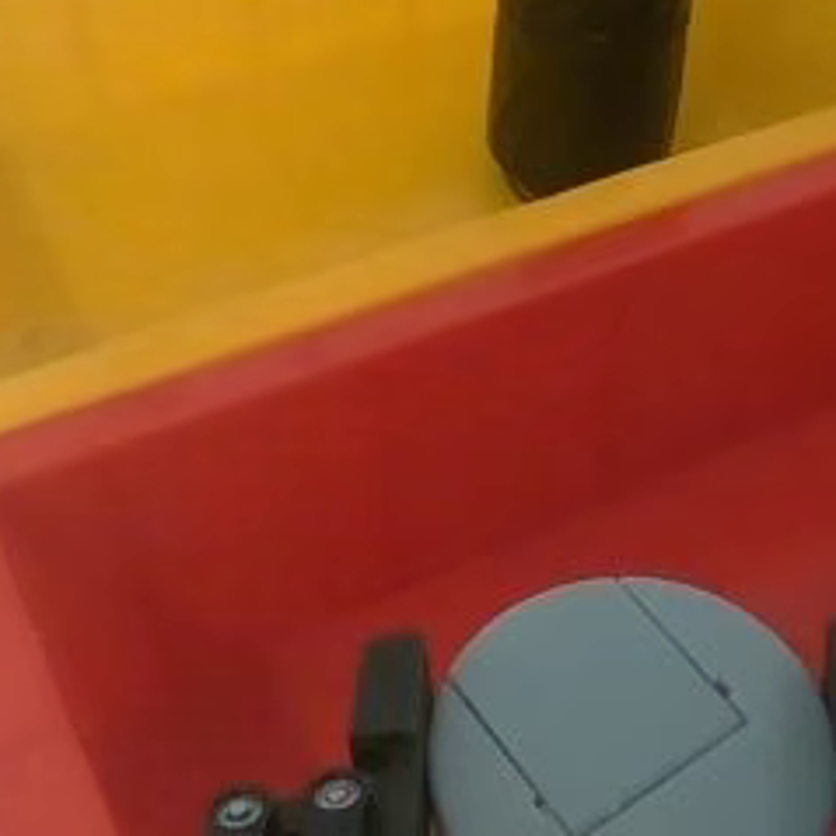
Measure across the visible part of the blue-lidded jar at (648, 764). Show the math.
Real size: about 4.7 cm
Opposite edges: (431, 764), (834, 764)
Size in the image = 834 - 431 = 403 px
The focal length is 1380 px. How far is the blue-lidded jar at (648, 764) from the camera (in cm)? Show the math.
Distance from the camera = focal length * real size / size in the image = 1380 * 4.7 / 403 = 16.1 cm
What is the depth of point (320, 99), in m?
0.38
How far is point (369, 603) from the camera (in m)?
0.26
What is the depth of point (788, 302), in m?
0.27
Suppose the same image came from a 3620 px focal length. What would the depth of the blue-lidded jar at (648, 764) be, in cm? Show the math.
Distance from the camera = focal length * real size / size in the image = 3620 * 4.7 / 403 = 42.2 cm
